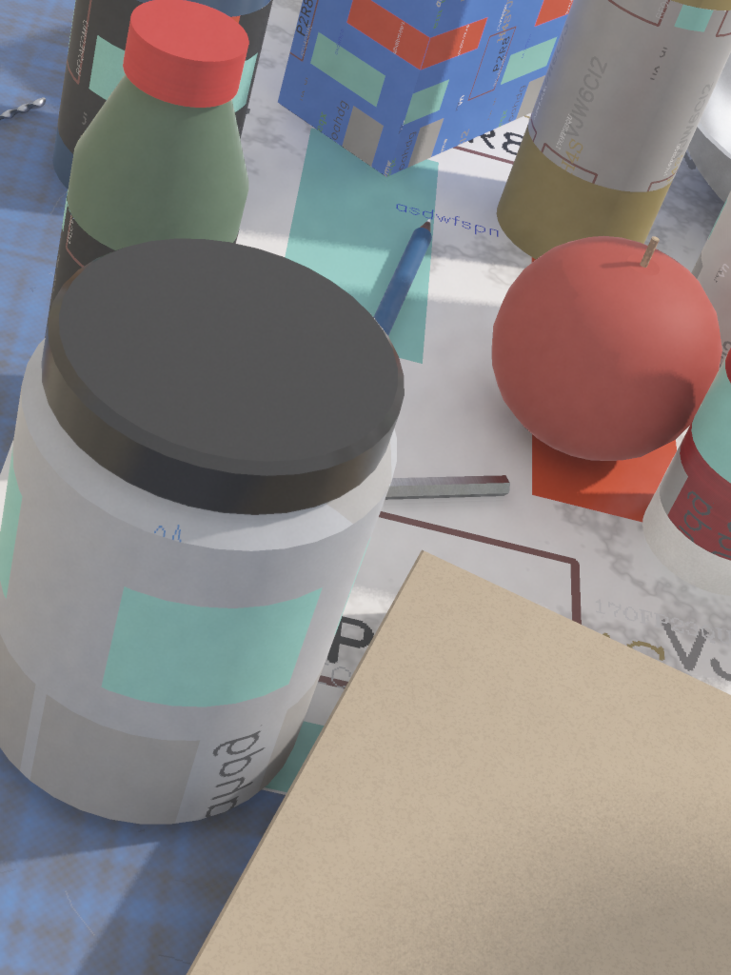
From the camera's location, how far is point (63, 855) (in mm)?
382

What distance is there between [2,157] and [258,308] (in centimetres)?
27.1

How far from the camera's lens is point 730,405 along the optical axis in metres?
0.474

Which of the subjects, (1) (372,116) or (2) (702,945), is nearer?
(2) (702,945)

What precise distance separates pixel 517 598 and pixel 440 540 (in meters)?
0.055

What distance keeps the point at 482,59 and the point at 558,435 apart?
0.658 ft

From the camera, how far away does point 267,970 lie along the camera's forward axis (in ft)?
1.121

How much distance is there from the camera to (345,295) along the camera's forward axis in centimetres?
36.1

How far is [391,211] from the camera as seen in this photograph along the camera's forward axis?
24.49 inches

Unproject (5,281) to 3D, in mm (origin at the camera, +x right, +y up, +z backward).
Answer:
(-120, 68, -532)

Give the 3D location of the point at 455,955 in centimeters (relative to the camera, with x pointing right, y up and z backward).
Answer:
(2.0, -10.4, -35.6)

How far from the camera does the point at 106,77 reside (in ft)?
1.773

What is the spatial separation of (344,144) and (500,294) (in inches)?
3.92

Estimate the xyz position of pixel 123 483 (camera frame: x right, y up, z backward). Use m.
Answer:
(-0.049, 0.001, -0.322)

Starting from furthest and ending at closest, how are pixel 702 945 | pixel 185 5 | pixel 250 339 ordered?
pixel 185 5
pixel 702 945
pixel 250 339

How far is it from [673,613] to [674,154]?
0.192 meters

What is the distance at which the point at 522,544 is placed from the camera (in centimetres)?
50.2

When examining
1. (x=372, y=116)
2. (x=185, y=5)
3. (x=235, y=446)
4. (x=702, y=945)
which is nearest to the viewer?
(x=235, y=446)

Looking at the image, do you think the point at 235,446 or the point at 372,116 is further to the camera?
the point at 372,116

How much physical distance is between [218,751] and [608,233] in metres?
0.314

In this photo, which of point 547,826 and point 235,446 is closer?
point 235,446

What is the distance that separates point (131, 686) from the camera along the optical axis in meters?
0.351

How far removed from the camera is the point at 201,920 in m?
0.379
